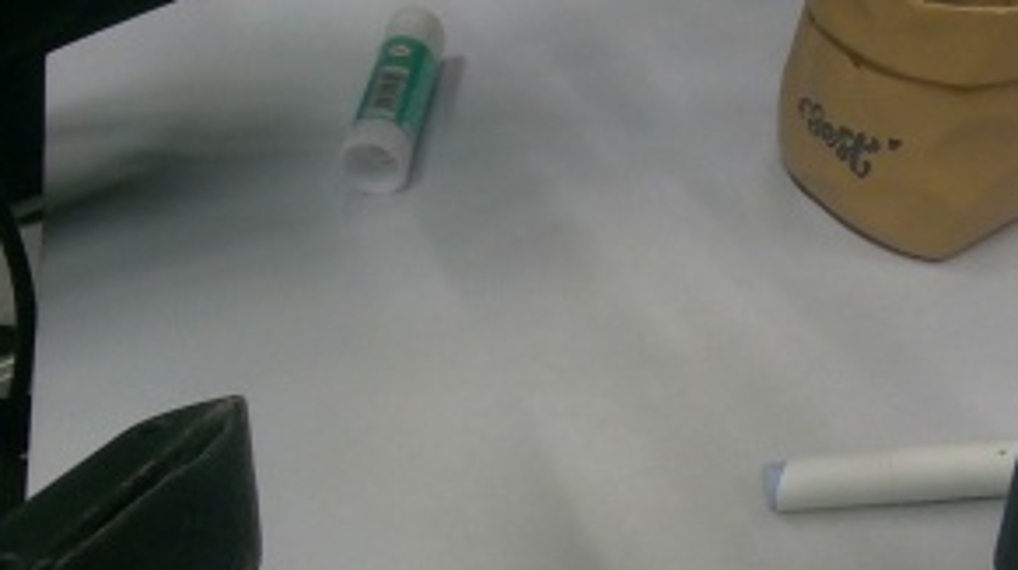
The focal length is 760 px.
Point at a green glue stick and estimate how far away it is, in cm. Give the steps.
Position in the image: (383, 141)
Edge pixels: (364, 91), (428, 110)
Span in pixels = sqrt((428 - 364)^2 + (110 - 91)^2) = 67 px
Real span: about 2.5 cm
Distance from the camera = focal length * real span / span in pixels = 760 * 2.5 / 67 = 28.4 cm
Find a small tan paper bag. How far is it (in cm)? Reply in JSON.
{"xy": [953, 57], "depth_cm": 17.2}
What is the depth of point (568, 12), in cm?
35.2
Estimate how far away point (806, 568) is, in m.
0.173
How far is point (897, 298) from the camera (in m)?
0.215
